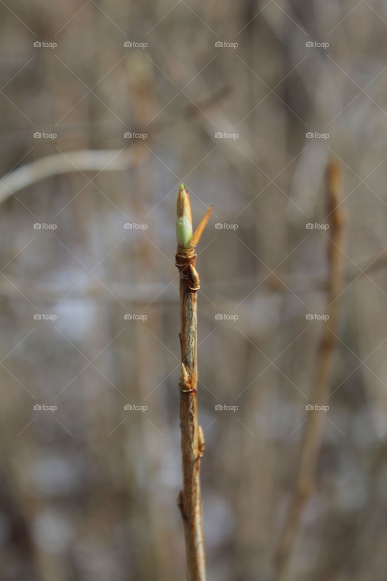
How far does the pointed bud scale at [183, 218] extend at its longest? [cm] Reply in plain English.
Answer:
The span of the pointed bud scale at [183, 218] along its longest direction is 1.5 cm.
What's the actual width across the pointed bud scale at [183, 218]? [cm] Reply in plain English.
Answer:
The width of the pointed bud scale at [183, 218] is 0.4 cm.
